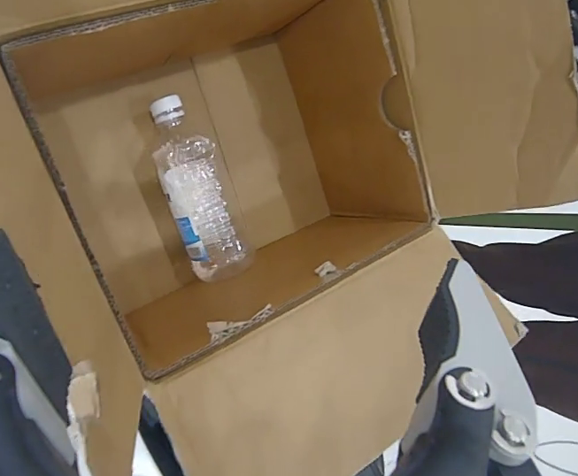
Camera distance of the bottle @ x=197, y=203?
[A] 121.8 centimeters
[B] 69.7 centimeters
[C] 39.9 centimeters
[C] 39.9 centimeters
Is the surface at x=557, y=263 more in the foreground than the surface at x=101, y=76?
[A] Yes
[B] No
[B] No
farther from camera: the surface at x=571, y=176 than the surface at x=126, y=3?
[A] No
[B] Yes
[B] Yes
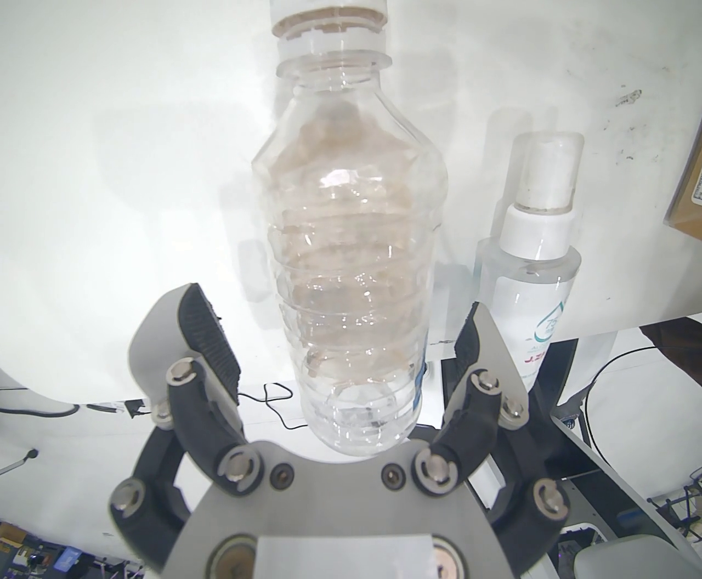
Camera distance of the small spray bottle @ x=541, y=247?
[A] 10.5 centimeters
[B] 5.7 centimeters
[C] 35.2 centimeters
[D] 19.2 centimeters
[A] 10.5 centimeters
farther from camera: the surface at x=612, y=289 than the surface at x=602, y=121?
[A] No
[B] Yes
[B] Yes
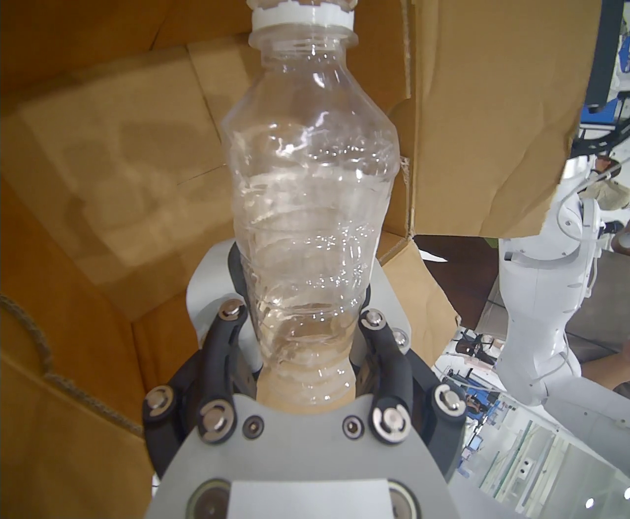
Camera distance of the box @ x=99, y=148?
[A] 38.1 centimeters
[B] 19.1 centimeters
[B] 19.1 centimeters
farther from camera: the surface at x=514, y=267 than the surface at x=494, y=109?
[A] Yes
[B] No
[A] Yes
